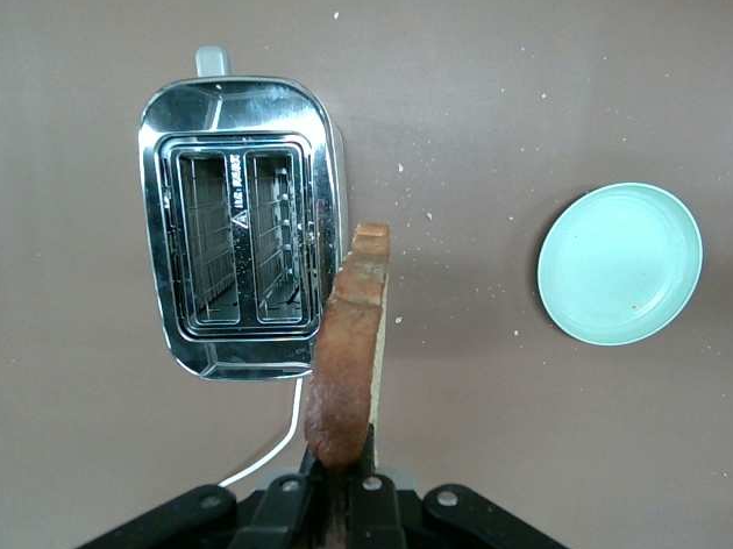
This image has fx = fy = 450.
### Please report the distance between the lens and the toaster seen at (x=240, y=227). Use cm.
35.8cm.

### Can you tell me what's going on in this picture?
A black gripper is holding a slice of bread on edge beside a shiny two-slot toaster, with a light turquoise plate to the right and crumbs scattered over a brownish-grey surface.

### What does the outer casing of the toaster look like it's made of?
The top of its casing looks like shiny, polished metal.

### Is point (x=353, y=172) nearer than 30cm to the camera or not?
No.

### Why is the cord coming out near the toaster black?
The cord is actually white, not black.

